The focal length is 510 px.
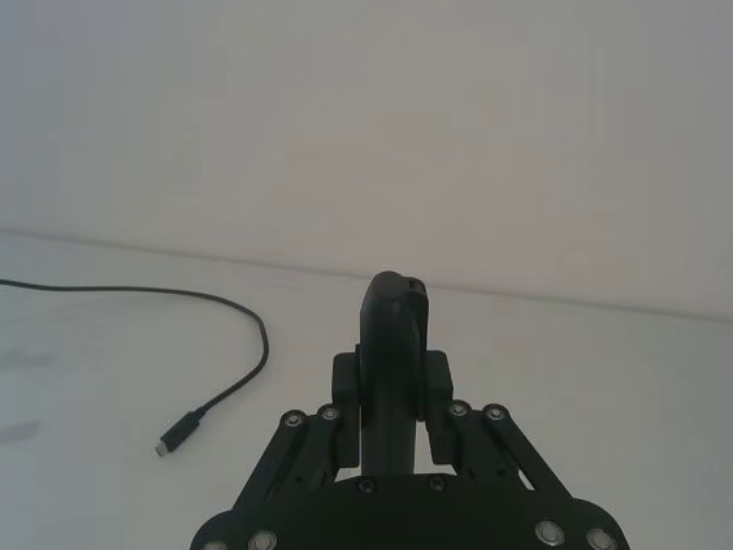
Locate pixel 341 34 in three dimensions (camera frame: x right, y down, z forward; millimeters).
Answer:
(-24, -229, 484)

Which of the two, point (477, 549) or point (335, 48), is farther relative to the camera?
point (335, 48)

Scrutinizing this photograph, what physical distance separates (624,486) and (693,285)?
1.008ft

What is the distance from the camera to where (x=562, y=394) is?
36.1cm

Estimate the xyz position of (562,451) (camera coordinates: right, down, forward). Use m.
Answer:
(0.121, 0.109, 0.313)

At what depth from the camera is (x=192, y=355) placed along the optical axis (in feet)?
1.364

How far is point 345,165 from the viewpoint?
0.542 meters

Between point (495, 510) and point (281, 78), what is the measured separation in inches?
19.40

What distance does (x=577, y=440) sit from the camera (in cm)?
32.1

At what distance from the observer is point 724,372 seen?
390mm

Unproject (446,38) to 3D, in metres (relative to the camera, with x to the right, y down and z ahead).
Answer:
(0.073, -0.216, 0.463)

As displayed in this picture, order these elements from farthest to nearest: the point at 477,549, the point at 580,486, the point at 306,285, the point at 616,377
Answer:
the point at 306,285
the point at 616,377
the point at 580,486
the point at 477,549

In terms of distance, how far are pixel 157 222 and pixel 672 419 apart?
57.5 cm

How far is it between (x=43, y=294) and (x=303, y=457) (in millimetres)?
485

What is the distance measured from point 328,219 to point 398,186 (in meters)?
0.090

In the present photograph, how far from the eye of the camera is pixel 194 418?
1.111 feet

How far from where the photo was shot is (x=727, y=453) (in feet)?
1.024

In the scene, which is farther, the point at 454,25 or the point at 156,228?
the point at 156,228

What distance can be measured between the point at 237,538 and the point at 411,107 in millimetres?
459

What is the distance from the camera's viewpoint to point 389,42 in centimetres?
47.6

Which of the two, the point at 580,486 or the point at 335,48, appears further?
the point at 335,48

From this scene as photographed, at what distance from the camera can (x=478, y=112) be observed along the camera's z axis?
19.12 inches

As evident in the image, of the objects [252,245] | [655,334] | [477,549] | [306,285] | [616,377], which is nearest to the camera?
[477,549]
